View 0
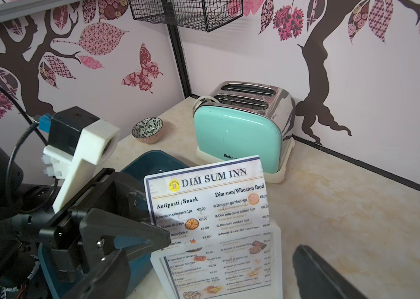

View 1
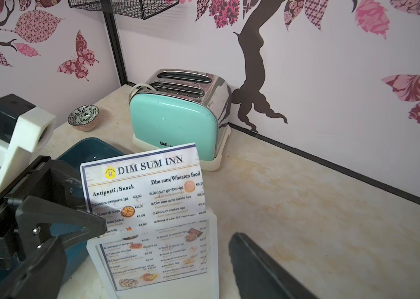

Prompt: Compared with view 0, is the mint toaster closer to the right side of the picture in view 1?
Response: no

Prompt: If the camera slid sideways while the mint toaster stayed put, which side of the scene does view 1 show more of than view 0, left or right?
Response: right

